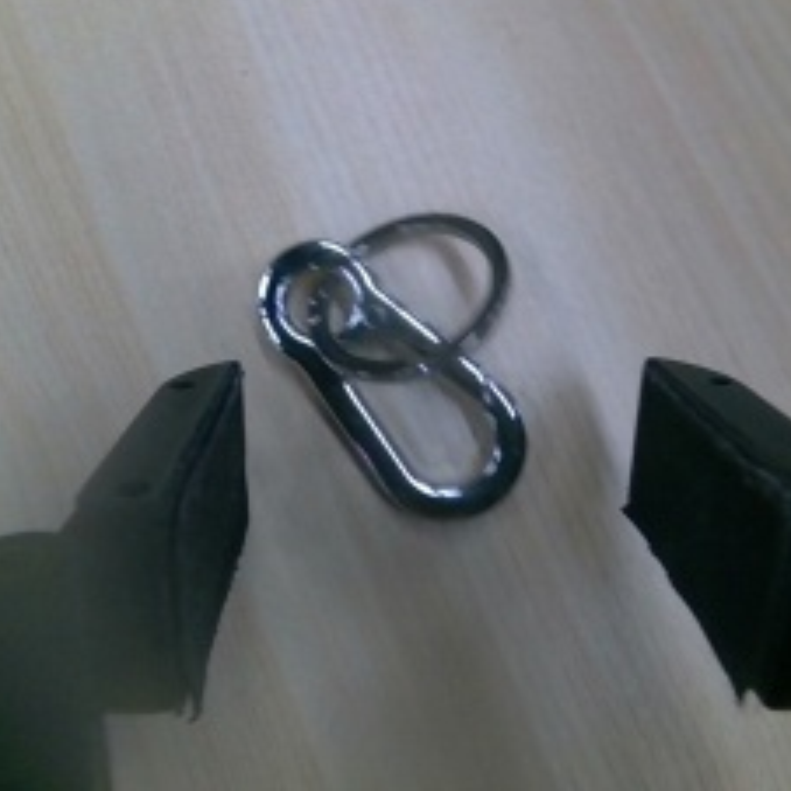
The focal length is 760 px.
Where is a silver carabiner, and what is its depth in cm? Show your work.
Pixel: (320, 257)
Endpoints: (269, 266), (499, 496)
Span in the image = √((499 - 269)² + (496 - 266)²) = 325 px
True span ≈ 5.1 cm
Depth = focal length · true span / span in the image = 760 · 5.1 / 325 = 11.9 cm
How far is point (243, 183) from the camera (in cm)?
12.1
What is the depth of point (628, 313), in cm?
12.2
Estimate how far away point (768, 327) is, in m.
0.12
